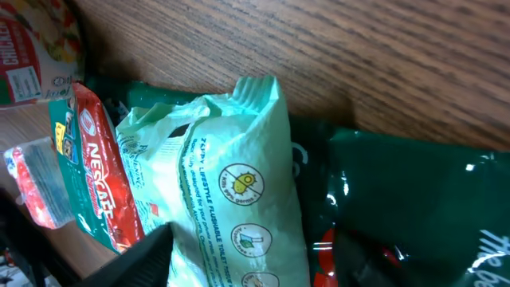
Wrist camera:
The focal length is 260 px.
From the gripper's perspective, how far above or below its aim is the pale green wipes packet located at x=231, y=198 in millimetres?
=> Up by 27 millimetres
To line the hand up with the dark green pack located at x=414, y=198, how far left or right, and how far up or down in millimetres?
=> Right by 49 millimetres and up by 24 millimetres
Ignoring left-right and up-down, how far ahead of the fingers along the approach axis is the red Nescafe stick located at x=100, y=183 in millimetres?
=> 52 millimetres
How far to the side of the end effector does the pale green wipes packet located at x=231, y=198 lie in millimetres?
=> Left by 6 millimetres
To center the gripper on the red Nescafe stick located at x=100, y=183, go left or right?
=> Left
